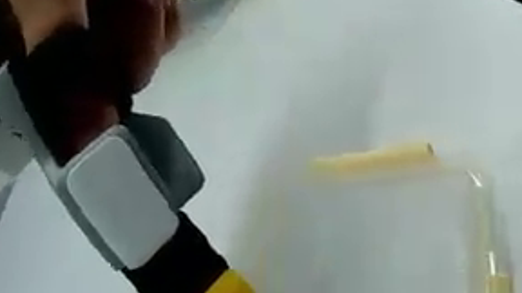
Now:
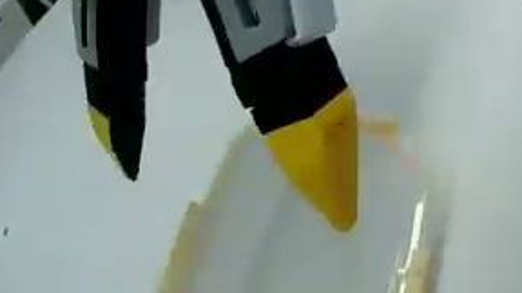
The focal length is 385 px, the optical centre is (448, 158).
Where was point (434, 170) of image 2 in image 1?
[483, 182]
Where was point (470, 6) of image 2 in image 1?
[470, 9]
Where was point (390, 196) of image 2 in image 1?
[446, 218]
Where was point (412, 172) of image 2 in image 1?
[462, 189]
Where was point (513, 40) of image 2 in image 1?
out of view
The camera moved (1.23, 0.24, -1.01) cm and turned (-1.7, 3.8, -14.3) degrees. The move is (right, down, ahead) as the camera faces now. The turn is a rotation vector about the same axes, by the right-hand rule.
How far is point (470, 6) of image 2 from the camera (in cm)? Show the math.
Same point in image 1: (470, 9)
Lens distortion: too large to triangulate
Estimated depth ≈ 34.7 cm
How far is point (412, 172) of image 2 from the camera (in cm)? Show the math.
Same point in image 1: (462, 189)
Lens distortion: small
Without the rotation = (462, 189) rotated by (1.7, -3.8, 14.3) degrees = (430, 177)
Parallax in x = 430 - 412 = 18 px
Pixels from centre = 430 - 448 = -18 px
Depth = (focal length × move right - pixels from centre × move ahead) / parallax = (385 × 1.23 - (-18) × (-1.01)) / 18 = (473.55 - 18.18) / 18 = 455.37 / 18 = 25.3 cm
